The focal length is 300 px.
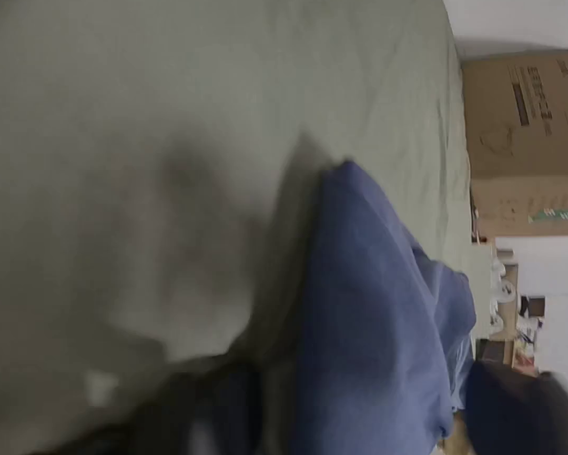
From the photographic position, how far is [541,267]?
2135 mm

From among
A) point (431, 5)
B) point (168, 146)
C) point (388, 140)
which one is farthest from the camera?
point (431, 5)

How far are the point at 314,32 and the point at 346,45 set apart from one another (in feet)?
0.116

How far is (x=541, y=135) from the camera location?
0.658 meters

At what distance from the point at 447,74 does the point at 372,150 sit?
50.3 cm

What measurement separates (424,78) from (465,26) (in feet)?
2.896

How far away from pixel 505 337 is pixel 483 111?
1381 mm

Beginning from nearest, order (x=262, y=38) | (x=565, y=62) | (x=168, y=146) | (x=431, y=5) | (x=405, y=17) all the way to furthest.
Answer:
(x=168, y=146), (x=262, y=38), (x=405, y=17), (x=431, y=5), (x=565, y=62)

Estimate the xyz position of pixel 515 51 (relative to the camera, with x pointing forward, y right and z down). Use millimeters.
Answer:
(796, 854, -731)

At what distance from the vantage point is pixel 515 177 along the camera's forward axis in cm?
68.0

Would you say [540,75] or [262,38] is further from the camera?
[540,75]

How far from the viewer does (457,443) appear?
0.970m

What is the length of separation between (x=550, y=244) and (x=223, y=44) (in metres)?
3.118

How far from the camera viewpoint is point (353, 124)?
0.505ft

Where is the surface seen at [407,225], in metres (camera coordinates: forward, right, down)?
(0.222, 0.097, -0.002)

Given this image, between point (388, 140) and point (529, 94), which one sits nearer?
point (388, 140)

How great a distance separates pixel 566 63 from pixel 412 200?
3.833 feet

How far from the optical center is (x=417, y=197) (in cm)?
25.2

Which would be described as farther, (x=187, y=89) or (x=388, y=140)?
(x=388, y=140)

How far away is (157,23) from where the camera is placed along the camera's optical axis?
2.61 inches

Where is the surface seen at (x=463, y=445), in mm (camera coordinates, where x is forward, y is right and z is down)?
(951, 755, 1019)

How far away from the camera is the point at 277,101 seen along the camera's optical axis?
0.106m

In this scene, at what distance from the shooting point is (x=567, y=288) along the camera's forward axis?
6.380 ft
